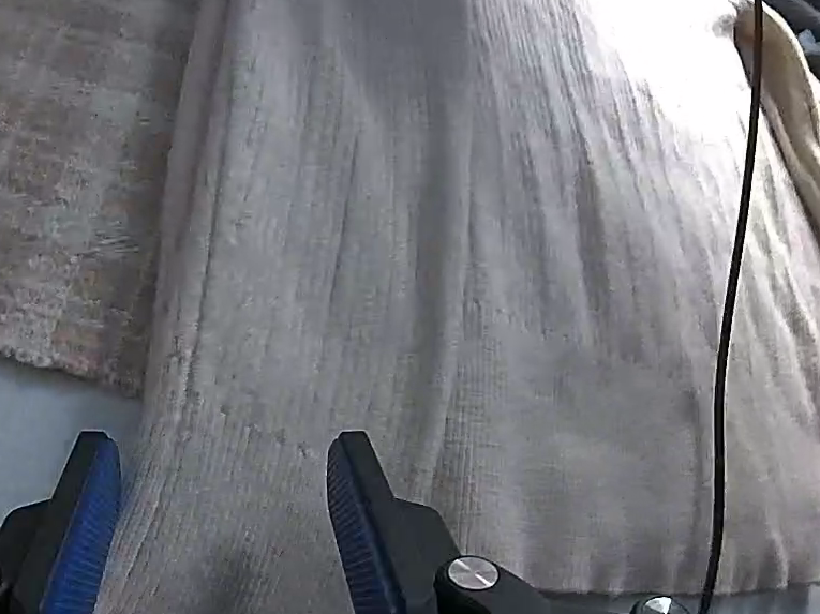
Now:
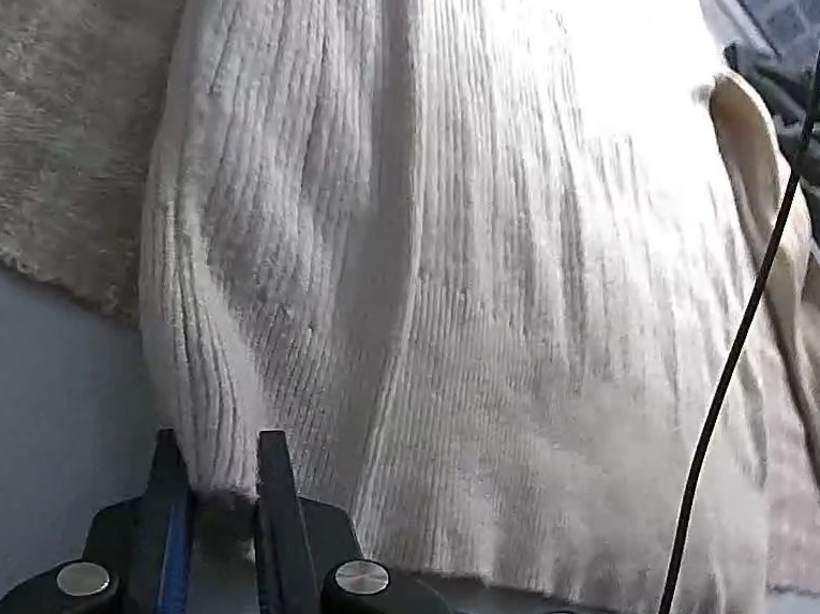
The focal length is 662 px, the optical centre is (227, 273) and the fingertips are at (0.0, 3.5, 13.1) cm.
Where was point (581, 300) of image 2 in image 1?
[604, 285]
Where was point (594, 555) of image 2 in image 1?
[635, 544]
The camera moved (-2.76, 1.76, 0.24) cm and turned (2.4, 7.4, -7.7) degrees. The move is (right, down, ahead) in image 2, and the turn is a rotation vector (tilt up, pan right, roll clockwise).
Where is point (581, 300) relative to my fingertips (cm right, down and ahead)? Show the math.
In image 1: (604, 285)
Lens distortion: significant, but it mostly cancels in the depth
With the camera's turn undone = (604, 285) rotated by (-2.4, -7.4, 7.7) degrees = (493, 353)
Shift in x = 493 - 581 = -88 px
Pixels from centre = 493 - 227 = 266 px
Depth = (focal length * move right - pixels from centre * move ahead) / shift = (662 * (-2.76) - 266 * 0.24) / (-88) = (-1827.12 - 63.84) / (-88) = -1890.96 / (-88) = 21.5 cm
Right of the camera: about 12.8 cm
Down from the camera: about 1.0 cm
From the fingertips = (right, down, depth) - fingertips = (12.8, 1.0, 21.5) - (0.0, 3.5, 13.1) = (12.8, -2.5, 8.4) cm
Between the fingers? no
